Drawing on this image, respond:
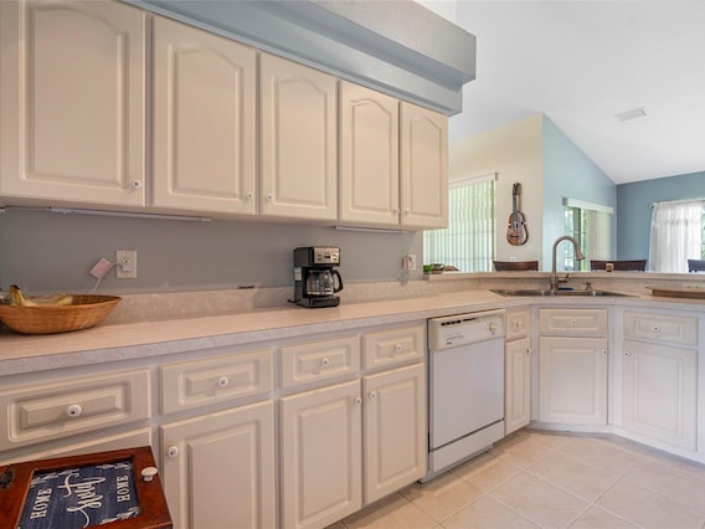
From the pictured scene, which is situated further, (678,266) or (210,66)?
(678,266)

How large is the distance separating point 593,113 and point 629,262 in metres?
2.46

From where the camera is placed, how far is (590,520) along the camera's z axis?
1590 millimetres

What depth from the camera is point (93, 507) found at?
733mm

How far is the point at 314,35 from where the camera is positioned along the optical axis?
5.78 feet

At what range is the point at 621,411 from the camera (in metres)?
2.26

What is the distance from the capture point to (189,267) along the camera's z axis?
1.74 m

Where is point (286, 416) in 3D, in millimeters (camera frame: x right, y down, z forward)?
(-246, 566, 1350)

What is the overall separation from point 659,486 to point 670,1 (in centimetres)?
355

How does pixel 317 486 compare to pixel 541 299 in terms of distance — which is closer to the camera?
pixel 317 486

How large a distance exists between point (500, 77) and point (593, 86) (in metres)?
1.02

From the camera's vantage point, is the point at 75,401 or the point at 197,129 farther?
the point at 197,129

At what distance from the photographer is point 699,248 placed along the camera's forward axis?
5.95m

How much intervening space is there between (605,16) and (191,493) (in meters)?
4.46

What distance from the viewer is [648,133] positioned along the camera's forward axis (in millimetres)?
4901

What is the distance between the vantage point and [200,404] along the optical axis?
1.19m

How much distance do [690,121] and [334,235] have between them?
508cm

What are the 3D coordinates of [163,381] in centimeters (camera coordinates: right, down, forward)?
(-59, 36, 113)

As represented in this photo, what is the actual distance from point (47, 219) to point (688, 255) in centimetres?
822

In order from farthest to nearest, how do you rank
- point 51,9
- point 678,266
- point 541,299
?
point 678,266 > point 541,299 > point 51,9

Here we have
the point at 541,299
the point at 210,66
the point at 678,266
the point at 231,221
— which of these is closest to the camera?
the point at 210,66

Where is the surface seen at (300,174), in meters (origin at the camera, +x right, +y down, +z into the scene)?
(-0.25, -0.44, 1.77)

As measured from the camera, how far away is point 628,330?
7.20 ft
